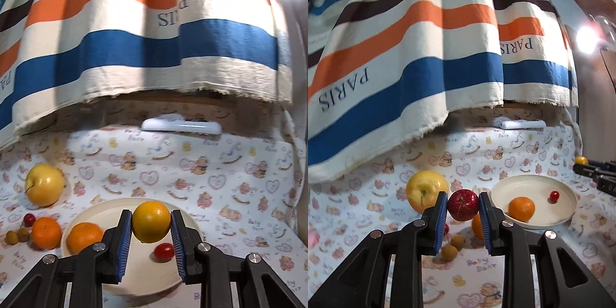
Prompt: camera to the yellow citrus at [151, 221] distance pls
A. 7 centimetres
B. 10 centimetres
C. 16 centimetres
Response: B. 10 centimetres

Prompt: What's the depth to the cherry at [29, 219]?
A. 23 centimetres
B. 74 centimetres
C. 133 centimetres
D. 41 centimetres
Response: A. 23 centimetres

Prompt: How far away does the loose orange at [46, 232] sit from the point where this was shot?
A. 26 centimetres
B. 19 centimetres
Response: B. 19 centimetres

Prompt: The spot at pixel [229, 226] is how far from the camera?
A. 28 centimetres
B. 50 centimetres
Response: A. 28 centimetres

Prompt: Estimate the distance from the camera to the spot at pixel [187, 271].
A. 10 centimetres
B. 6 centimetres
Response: B. 6 centimetres

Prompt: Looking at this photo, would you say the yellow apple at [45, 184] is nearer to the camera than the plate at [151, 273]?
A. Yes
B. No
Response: B. No

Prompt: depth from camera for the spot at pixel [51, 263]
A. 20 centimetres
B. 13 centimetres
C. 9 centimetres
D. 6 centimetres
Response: D. 6 centimetres

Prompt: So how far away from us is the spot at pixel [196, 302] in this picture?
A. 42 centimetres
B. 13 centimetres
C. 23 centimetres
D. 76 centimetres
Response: B. 13 centimetres

